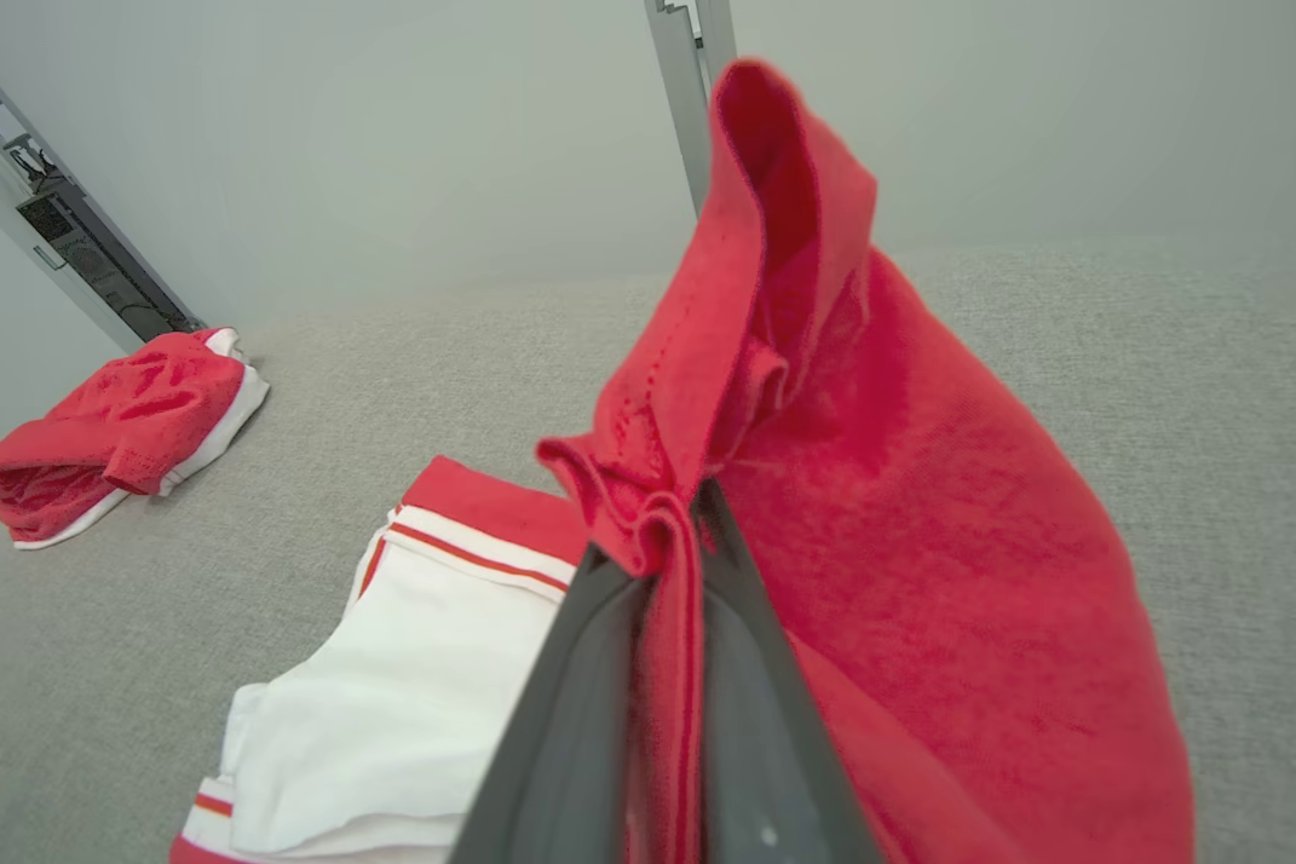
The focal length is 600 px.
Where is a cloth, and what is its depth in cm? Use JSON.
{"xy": [145, 421], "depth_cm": 35.7}
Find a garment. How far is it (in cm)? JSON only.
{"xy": [361, 739], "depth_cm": 18.2}
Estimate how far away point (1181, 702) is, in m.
0.149
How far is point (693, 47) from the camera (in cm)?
57.2
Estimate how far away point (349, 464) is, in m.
0.327
